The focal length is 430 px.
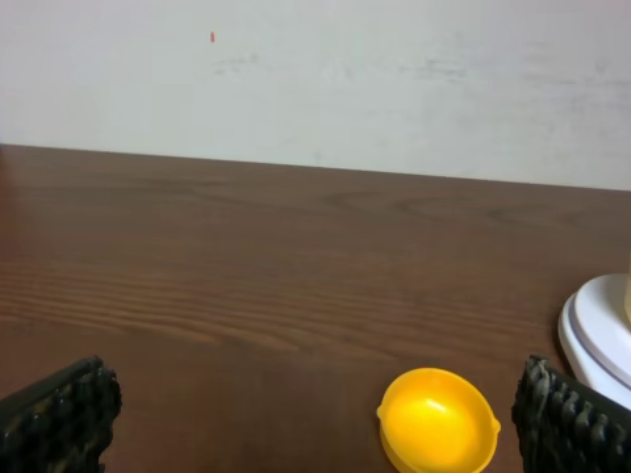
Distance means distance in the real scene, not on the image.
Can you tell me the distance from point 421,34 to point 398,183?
18.5 cm

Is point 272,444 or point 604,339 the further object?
point 604,339

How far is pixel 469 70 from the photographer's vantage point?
1.744ft

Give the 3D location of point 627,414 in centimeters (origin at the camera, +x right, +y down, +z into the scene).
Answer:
(5.3, 3.0, 7.0)

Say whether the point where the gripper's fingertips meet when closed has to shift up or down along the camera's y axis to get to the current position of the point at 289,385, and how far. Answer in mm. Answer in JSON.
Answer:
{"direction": "down", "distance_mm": 68}

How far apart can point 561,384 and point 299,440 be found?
0.677 feet

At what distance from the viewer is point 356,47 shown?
1.746 ft

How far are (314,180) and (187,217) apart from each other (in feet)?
0.58

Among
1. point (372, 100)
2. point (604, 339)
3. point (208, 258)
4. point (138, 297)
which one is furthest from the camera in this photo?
point (372, 100)

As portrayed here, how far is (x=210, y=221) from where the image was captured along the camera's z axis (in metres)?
0.48

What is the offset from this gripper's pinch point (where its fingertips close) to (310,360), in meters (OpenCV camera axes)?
(-0.004, 0.057, 0.216)

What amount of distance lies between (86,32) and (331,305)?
19.32 inches

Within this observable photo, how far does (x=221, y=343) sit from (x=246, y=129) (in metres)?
0.36

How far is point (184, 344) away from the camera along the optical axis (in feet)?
1.05

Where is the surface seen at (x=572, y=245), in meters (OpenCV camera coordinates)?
(0.279, 0.009, 0.455)

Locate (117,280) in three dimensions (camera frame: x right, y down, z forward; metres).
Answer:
(-0.176, 0.039, 0.383)

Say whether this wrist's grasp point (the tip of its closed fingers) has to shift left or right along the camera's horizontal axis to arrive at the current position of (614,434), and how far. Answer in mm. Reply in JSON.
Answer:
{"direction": "right", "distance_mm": 48}

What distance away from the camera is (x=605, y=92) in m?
0.53

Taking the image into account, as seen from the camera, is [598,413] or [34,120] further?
[34,120]

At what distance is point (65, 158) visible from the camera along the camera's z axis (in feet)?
2.01

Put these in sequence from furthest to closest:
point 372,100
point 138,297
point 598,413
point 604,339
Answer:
point 372,100
point 138,297
point 604,339
point 598,413

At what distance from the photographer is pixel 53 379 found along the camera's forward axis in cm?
8.0

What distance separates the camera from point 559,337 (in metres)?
0.32

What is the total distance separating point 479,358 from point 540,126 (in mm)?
381

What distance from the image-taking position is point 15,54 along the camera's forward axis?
581 mm

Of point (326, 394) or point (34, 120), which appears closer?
point (326, 394)

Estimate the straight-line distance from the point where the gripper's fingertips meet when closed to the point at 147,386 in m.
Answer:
0.23
